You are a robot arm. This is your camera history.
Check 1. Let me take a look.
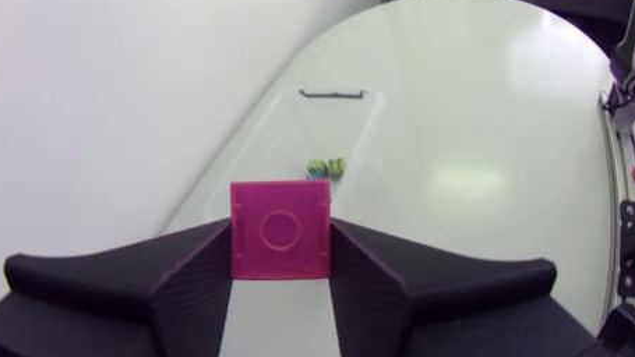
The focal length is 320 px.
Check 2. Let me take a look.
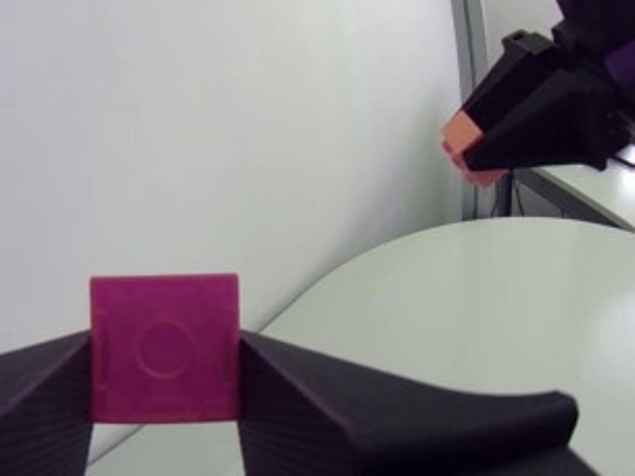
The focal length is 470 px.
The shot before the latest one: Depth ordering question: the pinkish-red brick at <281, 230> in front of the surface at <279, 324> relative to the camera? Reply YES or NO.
YES
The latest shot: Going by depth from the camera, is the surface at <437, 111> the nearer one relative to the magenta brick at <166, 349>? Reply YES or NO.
NO
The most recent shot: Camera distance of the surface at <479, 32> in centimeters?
Its depth is about 88.8 centimetres.
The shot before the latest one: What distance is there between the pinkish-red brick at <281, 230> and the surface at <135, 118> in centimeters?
About 60.9 centimetres apart.
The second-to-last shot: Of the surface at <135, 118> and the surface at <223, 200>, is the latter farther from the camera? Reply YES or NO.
NO
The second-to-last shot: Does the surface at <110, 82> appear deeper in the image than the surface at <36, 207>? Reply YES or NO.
YES
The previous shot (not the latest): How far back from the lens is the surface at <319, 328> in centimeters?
Roughly 45.5 centimetres.
